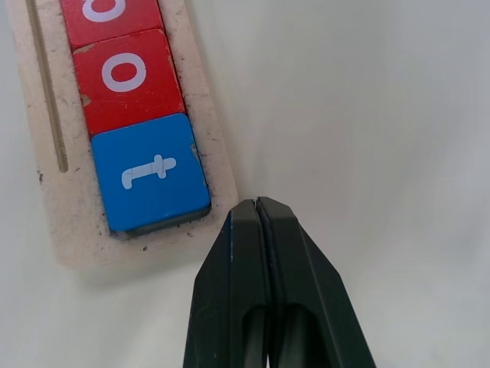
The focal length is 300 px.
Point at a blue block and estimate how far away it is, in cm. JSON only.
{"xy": [151, 182], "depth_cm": 9.5}
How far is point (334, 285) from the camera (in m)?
0.06
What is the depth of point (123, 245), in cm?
9.5
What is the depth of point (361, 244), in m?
0.11
